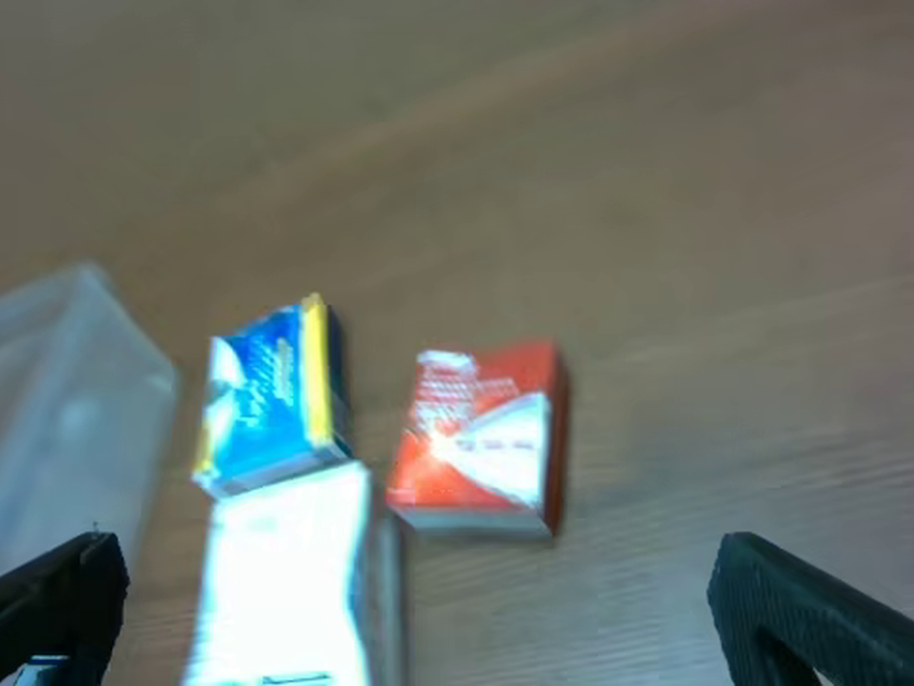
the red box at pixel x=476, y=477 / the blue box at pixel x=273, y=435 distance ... 0.122 meters.
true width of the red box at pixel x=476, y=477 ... 0.074 meters.
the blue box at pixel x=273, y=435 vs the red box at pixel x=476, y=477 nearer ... The red box.
